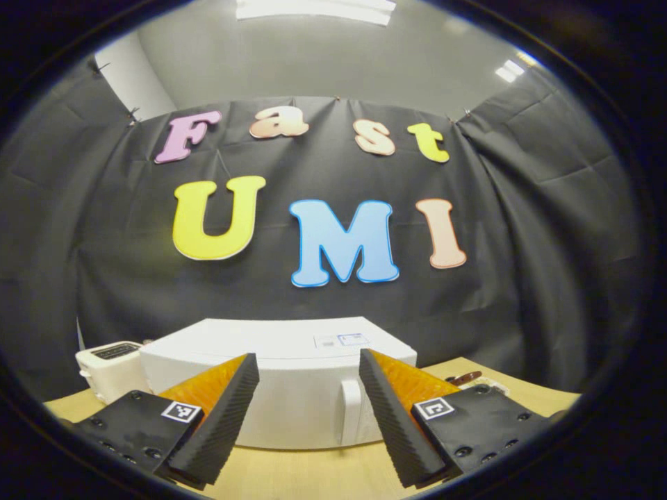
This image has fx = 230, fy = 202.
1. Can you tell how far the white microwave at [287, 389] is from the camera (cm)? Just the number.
23.1
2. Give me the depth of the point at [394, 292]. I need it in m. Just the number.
0.707
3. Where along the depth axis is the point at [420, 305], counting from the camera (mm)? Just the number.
703
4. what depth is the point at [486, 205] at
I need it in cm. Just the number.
87.5
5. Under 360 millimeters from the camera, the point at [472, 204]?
No
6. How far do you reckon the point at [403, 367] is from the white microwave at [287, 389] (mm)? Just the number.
196
